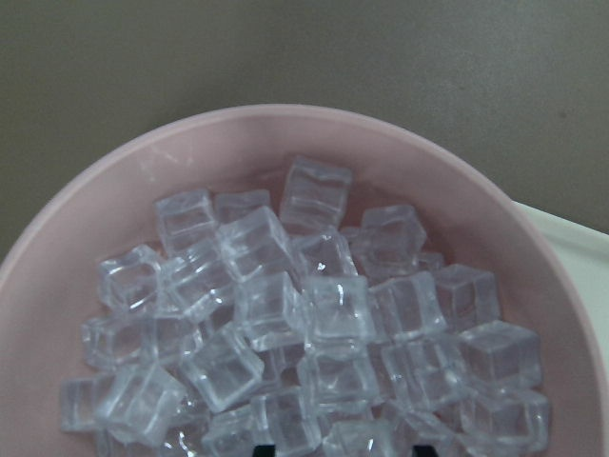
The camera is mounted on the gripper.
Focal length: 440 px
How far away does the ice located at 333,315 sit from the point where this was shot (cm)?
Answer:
16.1
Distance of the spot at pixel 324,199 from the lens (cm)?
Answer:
17.6
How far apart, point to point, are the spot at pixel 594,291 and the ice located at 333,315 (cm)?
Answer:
15.3
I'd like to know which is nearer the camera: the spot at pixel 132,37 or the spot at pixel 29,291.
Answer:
spot at pixel 29,291
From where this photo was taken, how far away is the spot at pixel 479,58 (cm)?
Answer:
24.1
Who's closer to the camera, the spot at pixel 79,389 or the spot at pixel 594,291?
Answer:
spot at pixel 79,389
